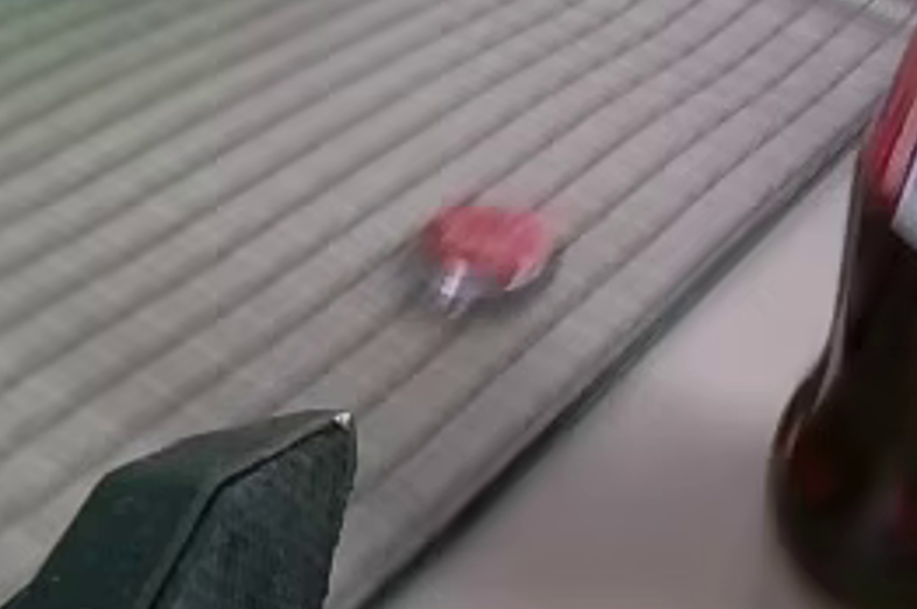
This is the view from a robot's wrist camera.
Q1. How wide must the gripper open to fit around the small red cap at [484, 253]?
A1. 2.3 cm wide.

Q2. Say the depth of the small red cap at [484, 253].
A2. Its depth is about 26.9 cm.

